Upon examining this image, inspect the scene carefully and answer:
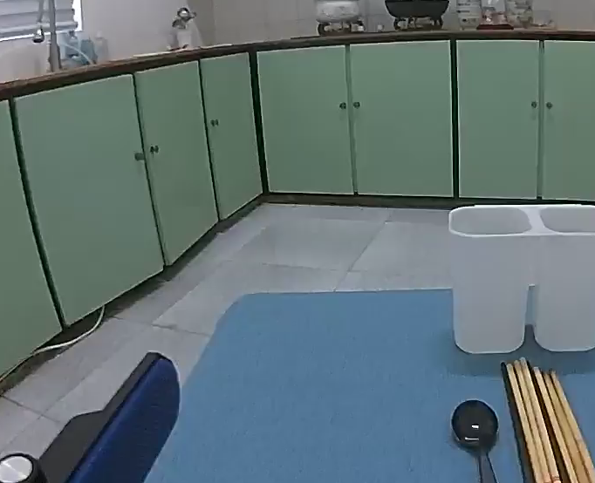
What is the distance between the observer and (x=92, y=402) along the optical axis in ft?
4.15

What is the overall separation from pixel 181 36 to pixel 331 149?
99.6 cm

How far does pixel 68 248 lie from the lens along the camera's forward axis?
59.14 inches

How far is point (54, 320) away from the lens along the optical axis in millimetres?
1471

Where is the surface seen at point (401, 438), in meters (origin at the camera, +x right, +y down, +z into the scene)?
(0.074, 0.150, 0.379)

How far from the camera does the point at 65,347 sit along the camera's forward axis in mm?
1514

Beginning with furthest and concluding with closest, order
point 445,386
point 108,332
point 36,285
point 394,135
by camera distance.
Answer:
point 394,135
point 108,332
point 36,285
point 445,386

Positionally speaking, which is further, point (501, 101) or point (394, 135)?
point (394, 135)

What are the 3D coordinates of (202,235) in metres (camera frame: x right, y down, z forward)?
(-0.378, -0.019, 2.116)

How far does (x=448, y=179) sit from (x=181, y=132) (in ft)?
3.75

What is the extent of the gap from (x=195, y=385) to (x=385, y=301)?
23.0 centimetres

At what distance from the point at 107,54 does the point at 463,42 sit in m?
1.56

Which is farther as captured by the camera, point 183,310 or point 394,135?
point 394,135

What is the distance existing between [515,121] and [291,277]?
1.11m

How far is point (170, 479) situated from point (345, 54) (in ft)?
6.94

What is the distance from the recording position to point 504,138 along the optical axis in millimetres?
2073

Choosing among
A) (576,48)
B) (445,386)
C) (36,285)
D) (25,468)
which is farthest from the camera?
(576,48)

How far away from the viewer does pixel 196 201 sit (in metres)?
2.06

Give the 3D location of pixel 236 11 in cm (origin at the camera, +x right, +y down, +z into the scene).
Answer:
(-38.7, -130.7, 288.5)

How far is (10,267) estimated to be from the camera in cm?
132.0

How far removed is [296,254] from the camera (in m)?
2.02

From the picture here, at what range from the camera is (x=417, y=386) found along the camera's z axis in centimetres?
43.5
